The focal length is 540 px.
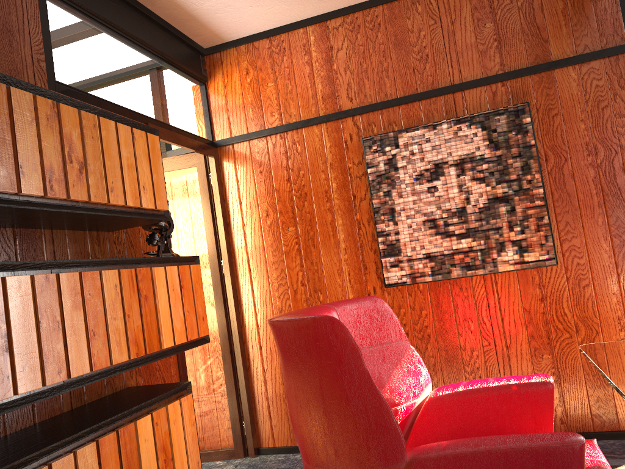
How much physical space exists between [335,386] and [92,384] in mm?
1271

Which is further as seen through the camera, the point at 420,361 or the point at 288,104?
the point at 288,104

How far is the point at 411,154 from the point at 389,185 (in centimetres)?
21

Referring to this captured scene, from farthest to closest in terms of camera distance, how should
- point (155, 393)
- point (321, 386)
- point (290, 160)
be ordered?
point (290, 160), point (155, 393), point (321, 386)

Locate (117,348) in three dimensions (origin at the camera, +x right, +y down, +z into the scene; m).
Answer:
(-0.65, 0.38, 1.79)

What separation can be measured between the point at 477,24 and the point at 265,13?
120 cm

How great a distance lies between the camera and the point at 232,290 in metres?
3.35

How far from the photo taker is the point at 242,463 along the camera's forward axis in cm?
320

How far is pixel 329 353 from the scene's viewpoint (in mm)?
1243

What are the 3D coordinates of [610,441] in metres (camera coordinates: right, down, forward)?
(1.49, 1.04, 2.72)

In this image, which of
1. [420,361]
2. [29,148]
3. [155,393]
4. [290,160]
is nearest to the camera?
[29,148]

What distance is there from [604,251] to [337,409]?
2.13 meters

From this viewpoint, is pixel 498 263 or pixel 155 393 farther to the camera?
pixel 498 263

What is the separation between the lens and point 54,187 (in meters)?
1.64

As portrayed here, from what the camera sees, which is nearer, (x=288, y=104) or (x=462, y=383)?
(x=462, y=383)

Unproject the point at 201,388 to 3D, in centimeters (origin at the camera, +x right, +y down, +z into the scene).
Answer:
(-69, 95, 336)

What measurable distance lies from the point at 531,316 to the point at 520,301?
9cm

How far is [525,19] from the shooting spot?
292cm

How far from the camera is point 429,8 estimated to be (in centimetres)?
307

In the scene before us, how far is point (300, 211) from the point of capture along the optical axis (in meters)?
3.28

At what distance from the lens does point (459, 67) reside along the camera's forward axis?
9.90ft

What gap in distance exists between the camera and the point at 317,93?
3.27 m

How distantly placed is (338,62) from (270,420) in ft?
7.23
